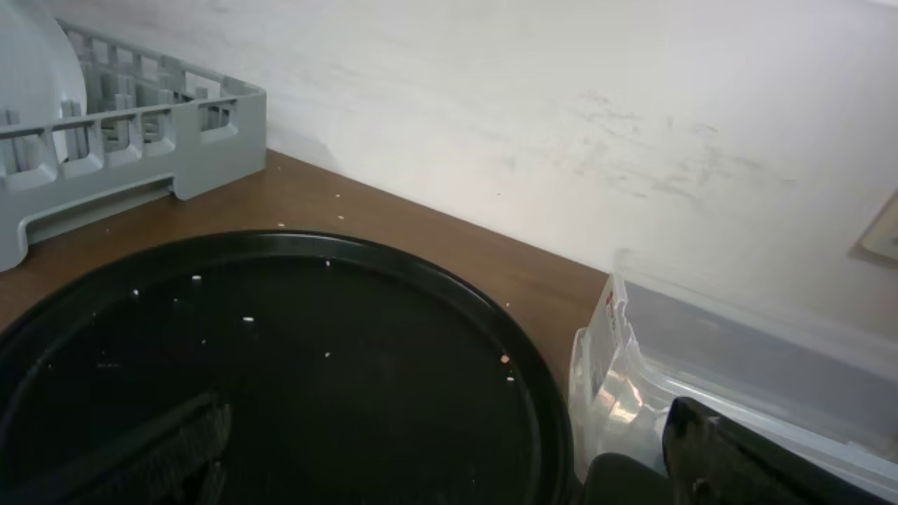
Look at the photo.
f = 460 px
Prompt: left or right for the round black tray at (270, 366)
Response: Relative to my fingers, the round black tray at (270, 366) is on my left.

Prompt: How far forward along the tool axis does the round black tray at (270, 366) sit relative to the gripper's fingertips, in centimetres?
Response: Moving straight along its axis, the tool tip reaches the level of the round black tray at (270, 366) after 18.5 centimetres.

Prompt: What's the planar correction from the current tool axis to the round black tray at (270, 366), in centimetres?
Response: The in-plane displacement from the gripper axis to the round black tray at (270, 366) amounts to 12.5 centimetres to the left and 13.6 centimetres down.

